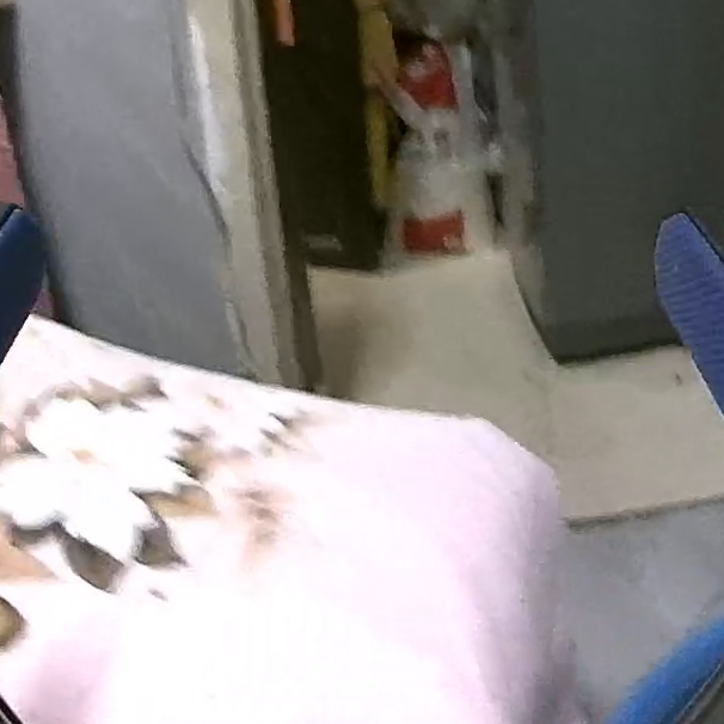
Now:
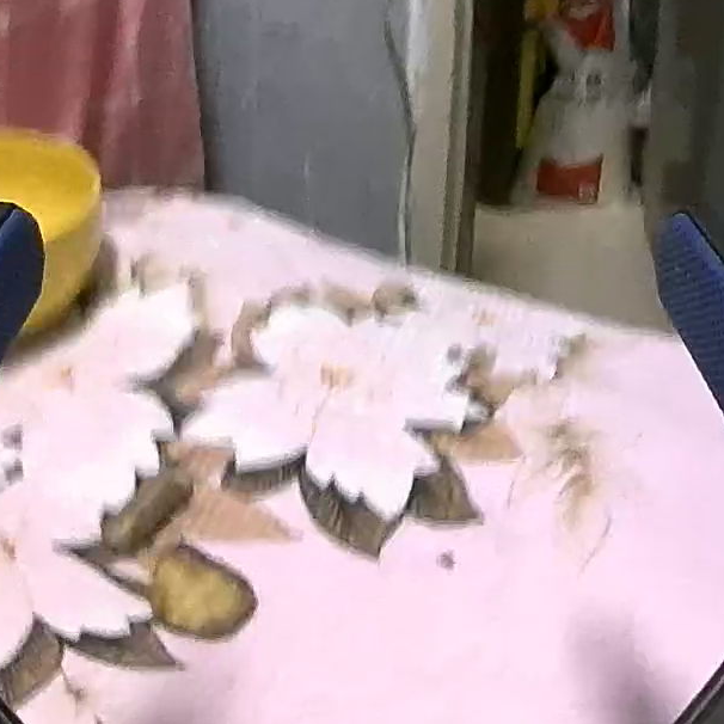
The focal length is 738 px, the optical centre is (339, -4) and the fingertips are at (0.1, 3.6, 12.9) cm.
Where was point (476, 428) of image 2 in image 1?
[187, 492]
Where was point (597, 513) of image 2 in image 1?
[273, 557]
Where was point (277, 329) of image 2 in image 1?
[46, 420]
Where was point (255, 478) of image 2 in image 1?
[28, 535]
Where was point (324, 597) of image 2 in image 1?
[80, 620]
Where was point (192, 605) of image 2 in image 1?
out of view
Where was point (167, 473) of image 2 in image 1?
out of view
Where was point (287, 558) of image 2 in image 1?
[50, 592]
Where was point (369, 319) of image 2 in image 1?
[119, 408]
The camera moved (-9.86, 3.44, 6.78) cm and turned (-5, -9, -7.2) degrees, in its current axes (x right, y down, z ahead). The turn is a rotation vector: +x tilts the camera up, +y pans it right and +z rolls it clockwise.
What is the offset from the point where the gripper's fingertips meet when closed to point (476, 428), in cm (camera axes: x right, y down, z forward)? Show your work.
Same point in image 1: (187, 492)
Lens distortion: too large to triangulate
Depth ≈ 22.8 cm
Right of the camera ≈ 4.9 cm
Down from the camera ≈ 15.5 cm
Offset = (right, down, depth) - fingertips = (4.9, 15.5, 22.8) - (0.1, 3.6, 12.9) = (4.8, 11.9, 9.9) cm
Would closing now pinch that exact spot? no
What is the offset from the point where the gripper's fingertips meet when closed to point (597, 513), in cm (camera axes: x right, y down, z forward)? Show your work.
Same point in image 1: (273, 557)
Lens distortion: too large to triangulate
Depth ≈ 18.4 cm
Right of the camera ≈ 8.3 cm
Down from the camera ≈ 16.7 cm
Offset = (right, down, depth) - fingertips = (8.3, 16.7, 18.4) - (0.1, 3.6, 12.9) = (8.2, 13.1, 5.5) cm
Would closing now pinch that exact spot? no
